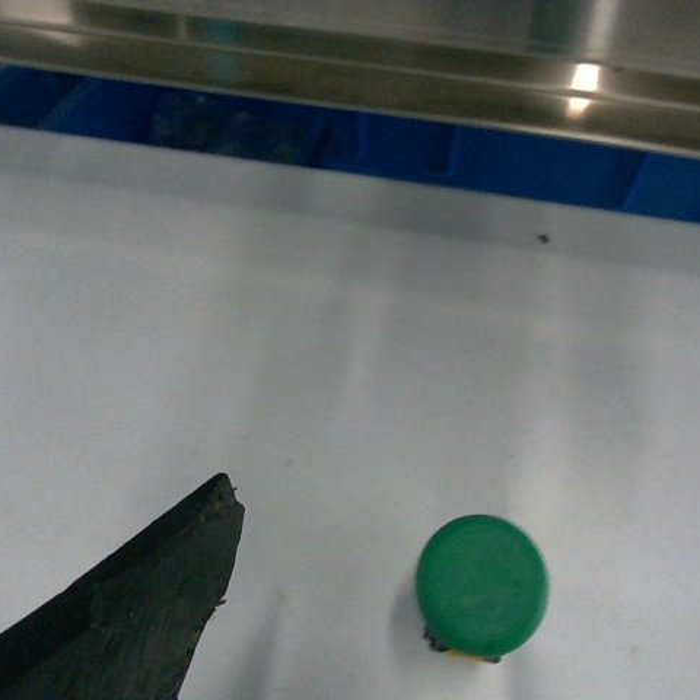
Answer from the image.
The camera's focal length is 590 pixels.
<question>How wide does the green button measure (inches)? Format: JSON</question>
<answer>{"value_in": 1.4}</answer>
<question>which one is more distant the table or the green button
Format: JSON</question>
<answer>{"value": "table"}</answer>
